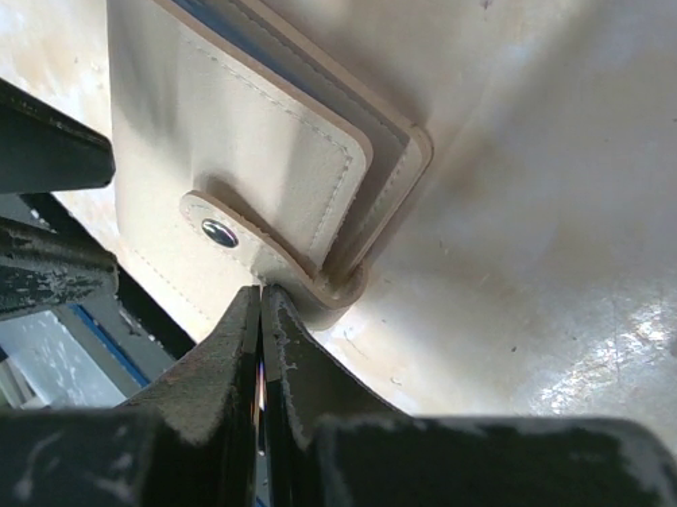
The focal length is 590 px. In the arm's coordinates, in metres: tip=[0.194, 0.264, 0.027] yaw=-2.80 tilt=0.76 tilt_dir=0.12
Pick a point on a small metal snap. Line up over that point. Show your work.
Small metal snap: at (216, 231)
Going straight down, the gripper lands at: (302, 264)
Error right in the image ≈ -0.011 m
Error up in the image ≈ 0.019 m
Image right, in the arm's axes = (cos(yaw), sin(yaw)) = (cos(-2.80), sin(-2.80)) = (-0.942, -0.335)
Image up, in the arm's axes = (-sin(yaw), cos(yaw)) = (0.335, -0.942)
Move = error right × image right + error up × image up = -0.011 × (-0.942, -0.335) + 0.019 × (0.335, -0.942) = (0.017, -0.014) m
Goal = tip + move = (0.194, 0.264) + (0.017, -0.014) = (0.211, 0.250) m
Distance to move = √(0.017² + (-0.014)²) = 0.022 m
Already lined up (within 0.02 m)? 0.022 ≥ 0.02, so no
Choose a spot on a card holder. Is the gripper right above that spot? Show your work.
Card holder: at (271, 161)
Going straight down, the gripper lands at: (302, 264)
Error right in the image ≈ 0.003 m
Error up in the image ≈ 0.045 m
Image right, in the arm's axes = (cos(yaw), sin(yaw)) = (cos(-2.80), sin(-2.80)) = (-0.942, -0.335)
Image up, in the arm's axes = (-sin(yaw), cos(yaw)) = (0.335, -0.942)
Move = error right × image right + error up × image up = 0.003 × (-0.942, -0.335) + 0.045 × (0.335, -0.942) = (0.012, -0.043) m
Goal = tip + move = (0.194, 0.264) + (0.012, -0.043) = (0.206, 0.221) m
Distance to move = √(0.012² + (-0.043)²) = 0.045 m
Lined up (within 0.02 m)? 0.045 ≥ 0.02, so no
